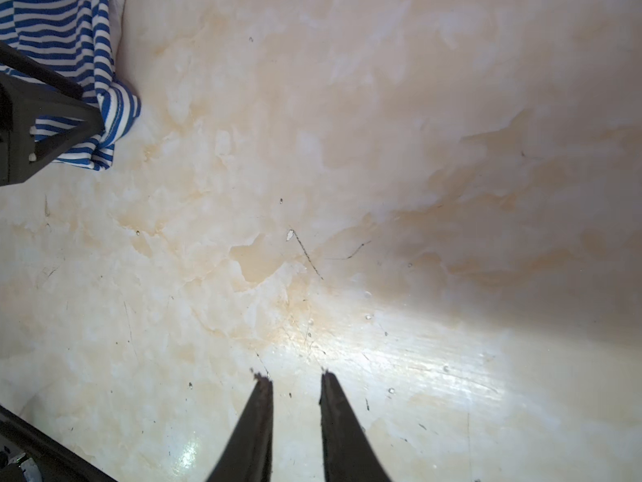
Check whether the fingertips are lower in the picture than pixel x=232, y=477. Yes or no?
No
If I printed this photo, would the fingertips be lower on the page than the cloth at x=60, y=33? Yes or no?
Yes
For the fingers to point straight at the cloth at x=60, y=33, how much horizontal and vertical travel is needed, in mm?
left 213 / up 129
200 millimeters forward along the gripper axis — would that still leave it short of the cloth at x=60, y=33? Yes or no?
Yes
